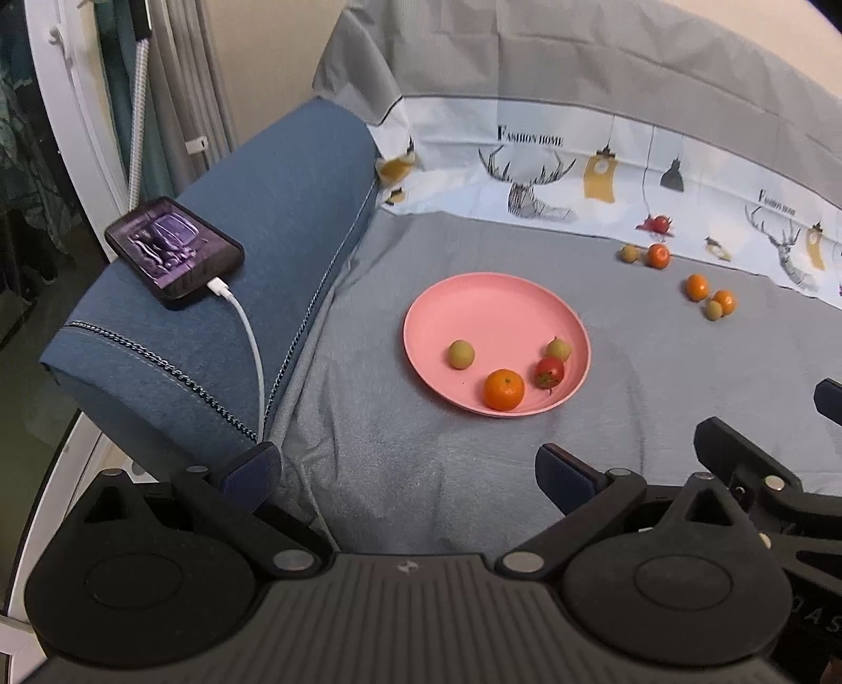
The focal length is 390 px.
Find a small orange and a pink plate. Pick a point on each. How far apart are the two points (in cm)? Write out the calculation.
Small orange: pixel (504, 388), depth ≈ 35.0 cm
Pink plate: pixel (504, 314), depth ≈ 44.6 cm
Difference in the image plane ≈ 8.0 cm
Depth difference = 44.6 − 35.0 = 9.6 cm
Total distance = √(difference in the image plane² + depth difference²) = √(8.0² + 9.6²) = 12.5 cm
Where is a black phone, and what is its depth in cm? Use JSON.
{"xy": [177, 252], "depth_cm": 27.0}
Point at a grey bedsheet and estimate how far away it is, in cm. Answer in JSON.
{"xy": [399, 471], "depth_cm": 32.7}
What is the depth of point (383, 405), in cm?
37.1
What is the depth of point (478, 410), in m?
0.347
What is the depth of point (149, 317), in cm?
24.1
